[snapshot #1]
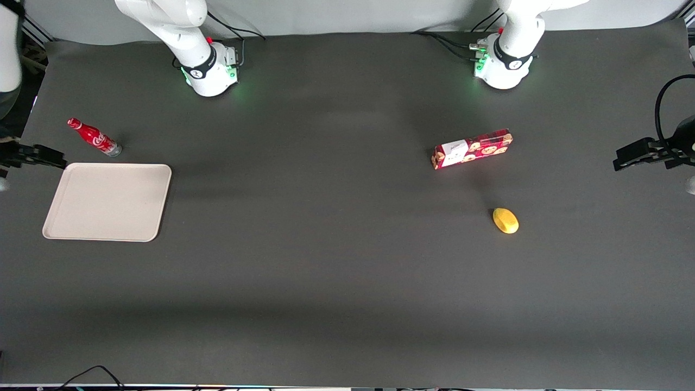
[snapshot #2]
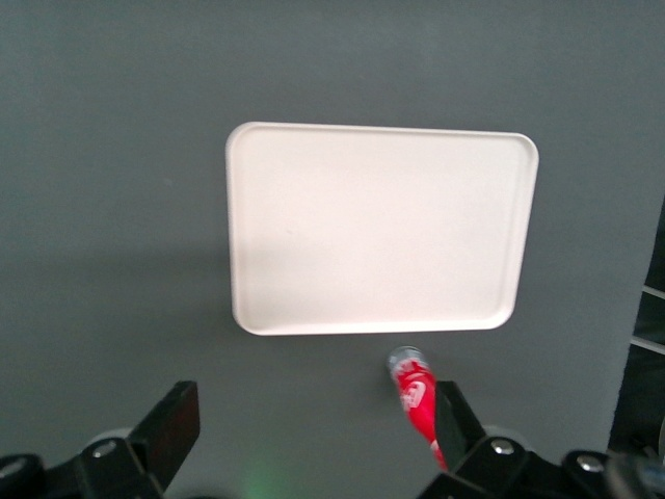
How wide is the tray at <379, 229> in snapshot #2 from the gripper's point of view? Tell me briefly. Looks like 26.8 centimetres.
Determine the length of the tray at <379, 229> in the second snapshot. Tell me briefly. Estimated 38.8 centimetres.
